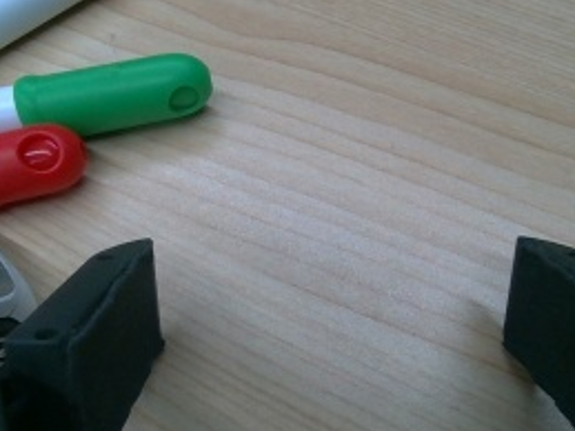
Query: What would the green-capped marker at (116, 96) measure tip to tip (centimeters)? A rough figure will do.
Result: 5
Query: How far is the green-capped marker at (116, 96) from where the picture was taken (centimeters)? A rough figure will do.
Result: 12
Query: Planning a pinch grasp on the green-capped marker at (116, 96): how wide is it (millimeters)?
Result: 15
